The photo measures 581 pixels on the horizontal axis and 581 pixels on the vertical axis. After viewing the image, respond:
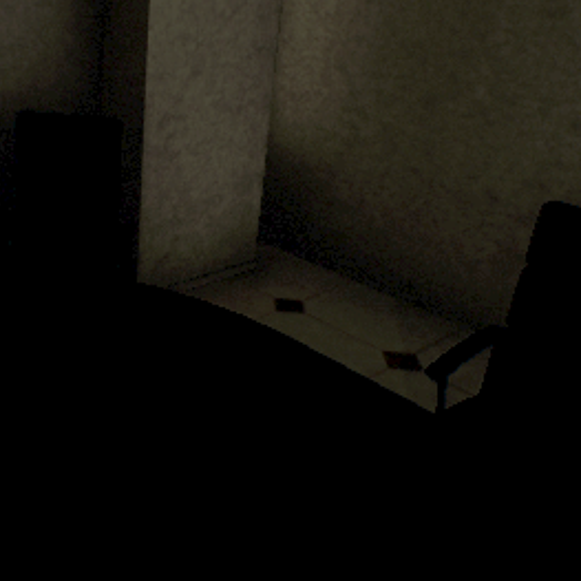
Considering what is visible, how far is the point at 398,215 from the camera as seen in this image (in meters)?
4.37

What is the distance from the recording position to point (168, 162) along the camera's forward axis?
3755 millimetres

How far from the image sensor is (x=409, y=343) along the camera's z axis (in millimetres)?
4006

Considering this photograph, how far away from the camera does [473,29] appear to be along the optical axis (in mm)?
3792

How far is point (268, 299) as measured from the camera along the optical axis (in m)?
4.27

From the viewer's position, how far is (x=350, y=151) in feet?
14.7

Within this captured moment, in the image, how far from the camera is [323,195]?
4683 millimetres

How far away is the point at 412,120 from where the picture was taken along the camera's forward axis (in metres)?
4.15

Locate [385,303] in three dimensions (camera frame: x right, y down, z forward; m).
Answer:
(0.53, 0.05, 4.43)

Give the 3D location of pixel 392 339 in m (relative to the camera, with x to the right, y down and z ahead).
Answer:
(0.51, 0.24, 4.02)

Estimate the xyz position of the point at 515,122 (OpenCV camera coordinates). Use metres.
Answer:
(1.11, -0.88, 3.80)

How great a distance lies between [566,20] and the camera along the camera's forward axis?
3517 millimetres
